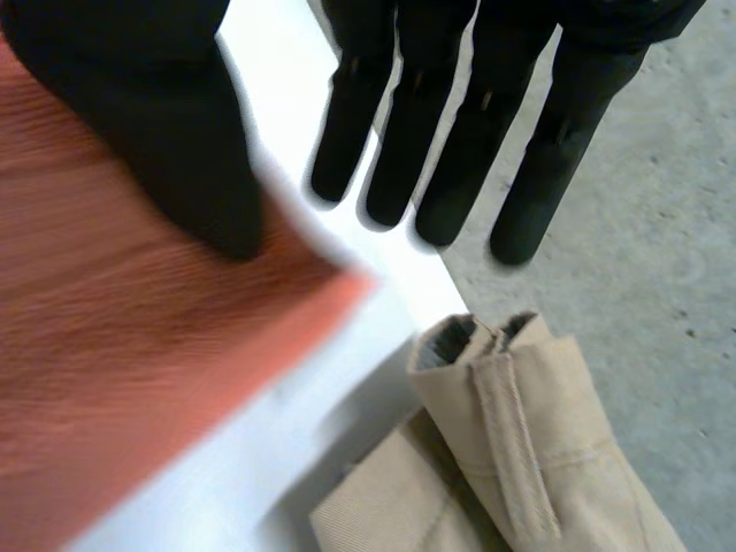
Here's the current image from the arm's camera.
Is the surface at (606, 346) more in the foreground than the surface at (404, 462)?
No.
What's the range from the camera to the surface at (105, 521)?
Approx. 5.0in.
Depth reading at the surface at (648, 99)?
Approx. 17.7in.
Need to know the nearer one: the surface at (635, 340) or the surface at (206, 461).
The surface at (206, 461).
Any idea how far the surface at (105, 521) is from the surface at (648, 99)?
Approx. 21.2in.
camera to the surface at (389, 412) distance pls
Approx. 11.1in.
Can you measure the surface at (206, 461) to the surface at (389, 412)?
Approx. 5.6in.
